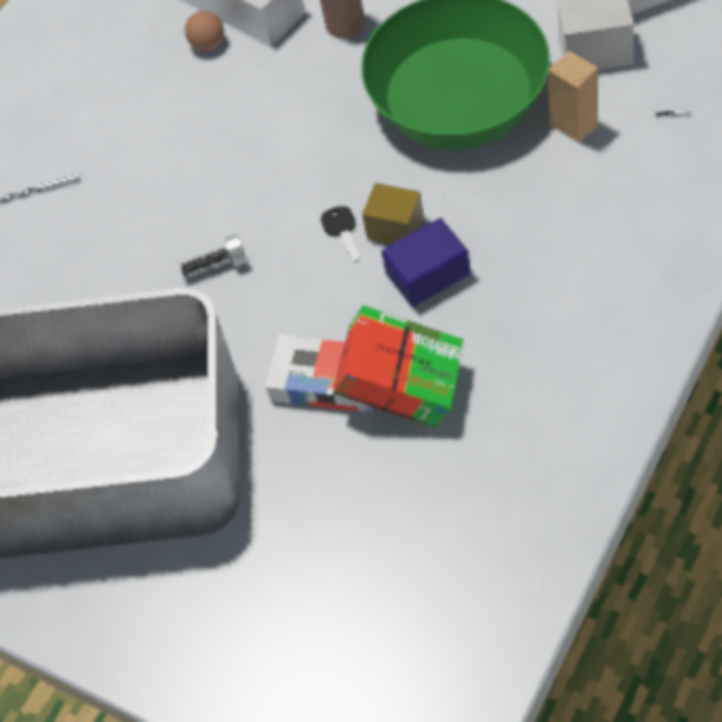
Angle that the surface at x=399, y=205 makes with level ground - 1 deg
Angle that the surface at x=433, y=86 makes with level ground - 0 deg
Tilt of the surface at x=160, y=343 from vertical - 0 deg
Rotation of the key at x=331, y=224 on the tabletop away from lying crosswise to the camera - 70 deg
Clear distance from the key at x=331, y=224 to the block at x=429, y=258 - 0.9 inches
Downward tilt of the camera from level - 58 deg
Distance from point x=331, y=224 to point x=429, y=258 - 3.7 inches
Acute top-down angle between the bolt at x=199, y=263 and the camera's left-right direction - 20 deg
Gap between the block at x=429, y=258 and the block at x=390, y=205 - 0.3 inches
